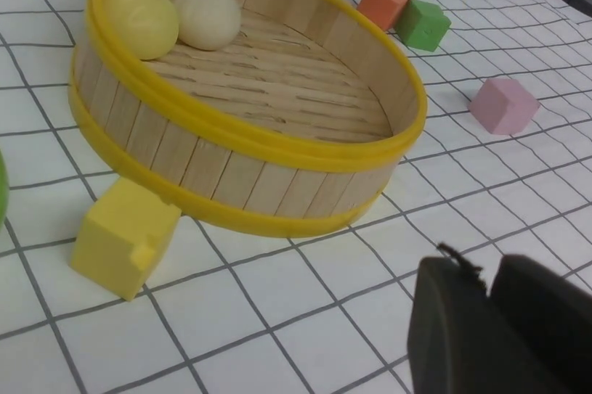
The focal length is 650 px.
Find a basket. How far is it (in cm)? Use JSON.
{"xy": [266, 133], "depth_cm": 31.6}
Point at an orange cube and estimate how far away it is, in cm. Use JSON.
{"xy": [382, 4], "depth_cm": 62.0}
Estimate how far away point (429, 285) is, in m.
0.107
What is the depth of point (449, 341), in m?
0.091
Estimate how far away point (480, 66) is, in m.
0.647
